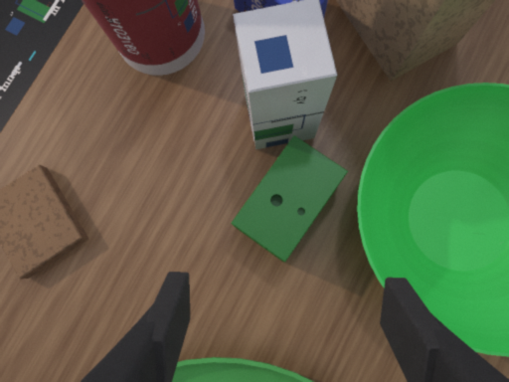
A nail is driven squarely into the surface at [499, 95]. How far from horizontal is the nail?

30°

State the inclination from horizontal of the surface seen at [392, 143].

51°

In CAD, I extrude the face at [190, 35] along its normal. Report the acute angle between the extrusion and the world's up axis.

90°

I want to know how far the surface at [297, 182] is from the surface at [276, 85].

7 centimeters

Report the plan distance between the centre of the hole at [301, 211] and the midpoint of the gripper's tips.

4 centimeters

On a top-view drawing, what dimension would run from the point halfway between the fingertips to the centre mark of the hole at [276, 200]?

5 centimeters

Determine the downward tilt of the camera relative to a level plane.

80°

